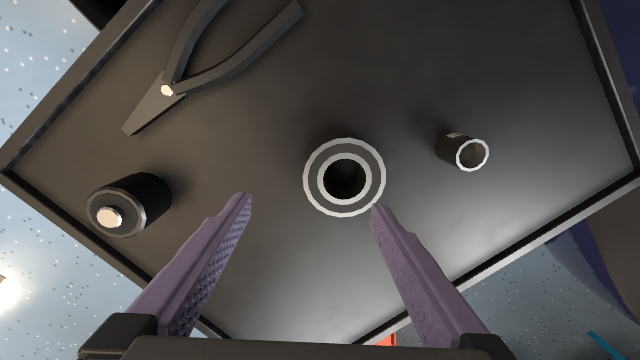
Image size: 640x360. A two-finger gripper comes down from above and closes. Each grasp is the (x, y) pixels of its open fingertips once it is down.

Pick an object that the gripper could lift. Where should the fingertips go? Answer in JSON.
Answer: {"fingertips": [[440, 172], [465, 123]]}

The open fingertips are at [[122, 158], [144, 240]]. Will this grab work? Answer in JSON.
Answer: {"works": true}

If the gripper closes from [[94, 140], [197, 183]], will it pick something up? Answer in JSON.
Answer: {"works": false, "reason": "misses"}

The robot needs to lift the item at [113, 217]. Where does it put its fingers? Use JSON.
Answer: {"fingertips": [[106, 170], [160, 231]]}

